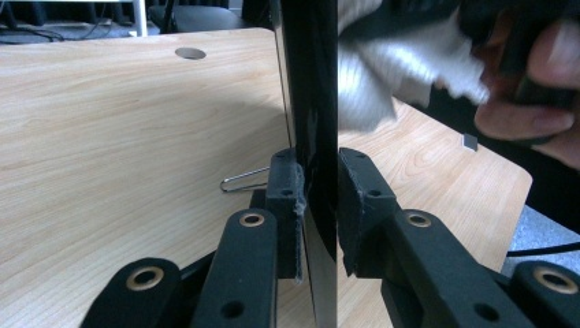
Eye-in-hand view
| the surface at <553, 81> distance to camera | 12 cm |
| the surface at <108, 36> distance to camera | 176 cm |
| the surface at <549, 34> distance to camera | 11 cm |
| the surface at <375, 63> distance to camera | 11 cm |
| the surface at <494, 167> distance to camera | 43 cm |
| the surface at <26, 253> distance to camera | 20 cm |
